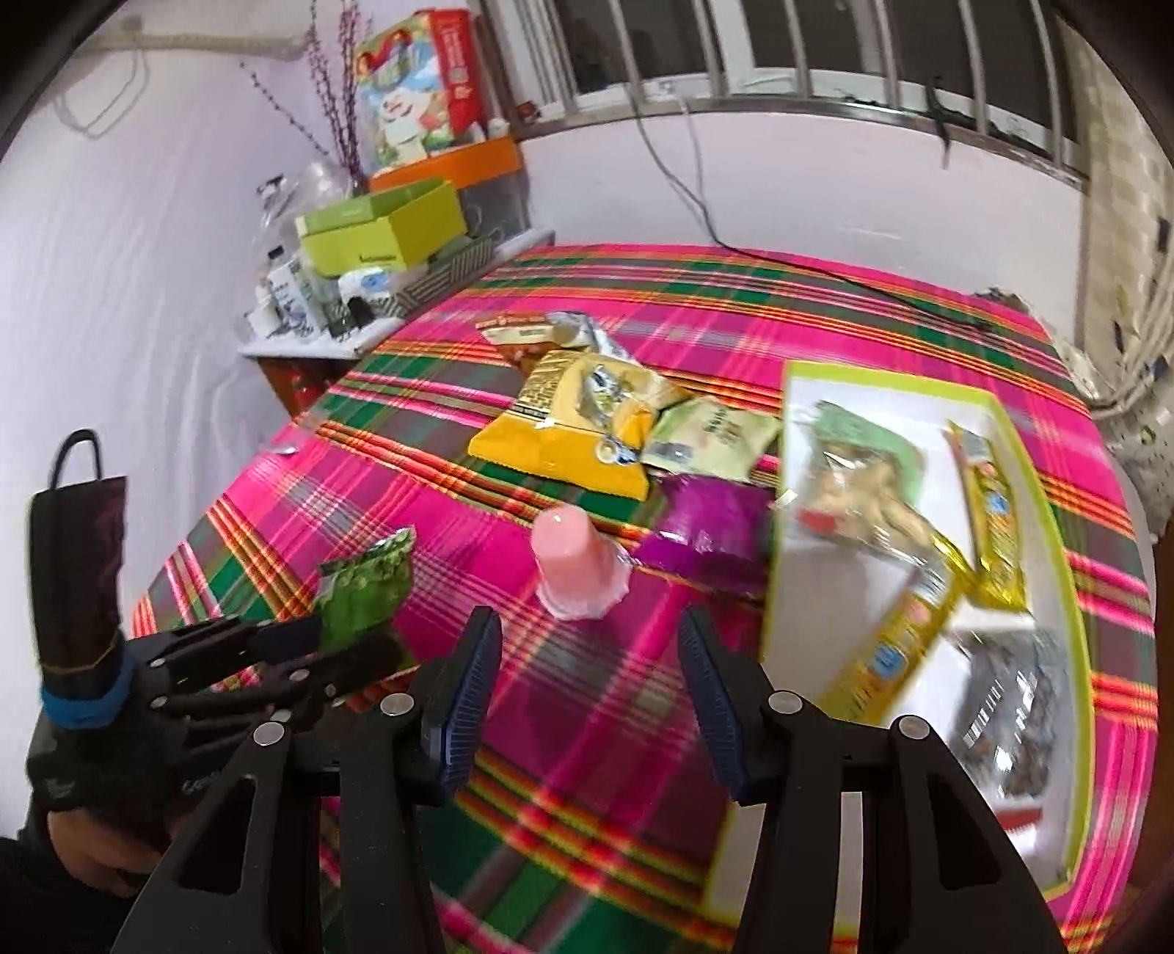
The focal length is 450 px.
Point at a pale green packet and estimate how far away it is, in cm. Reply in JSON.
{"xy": [709, 437], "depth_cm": 23.7}
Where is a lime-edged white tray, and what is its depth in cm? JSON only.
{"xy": [797, 595], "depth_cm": 17.9}
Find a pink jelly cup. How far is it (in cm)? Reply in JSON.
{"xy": [577, 566], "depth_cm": 18.0}
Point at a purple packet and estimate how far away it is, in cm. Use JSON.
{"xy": [705, 533], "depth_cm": 18.4}
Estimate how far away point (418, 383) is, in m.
0.399
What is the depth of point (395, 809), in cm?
5.1
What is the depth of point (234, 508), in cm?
33.9
